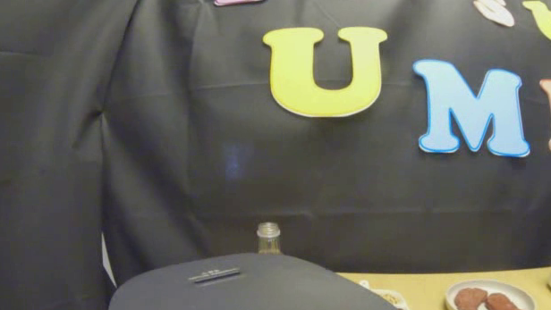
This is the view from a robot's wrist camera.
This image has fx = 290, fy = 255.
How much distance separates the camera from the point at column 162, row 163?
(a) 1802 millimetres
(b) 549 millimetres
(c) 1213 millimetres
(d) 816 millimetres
d
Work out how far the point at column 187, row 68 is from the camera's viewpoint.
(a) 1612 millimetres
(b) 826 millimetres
b
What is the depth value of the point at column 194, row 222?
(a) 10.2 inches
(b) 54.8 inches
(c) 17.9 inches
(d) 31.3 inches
d
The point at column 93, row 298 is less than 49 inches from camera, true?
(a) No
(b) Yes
b
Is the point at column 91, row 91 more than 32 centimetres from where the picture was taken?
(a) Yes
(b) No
a
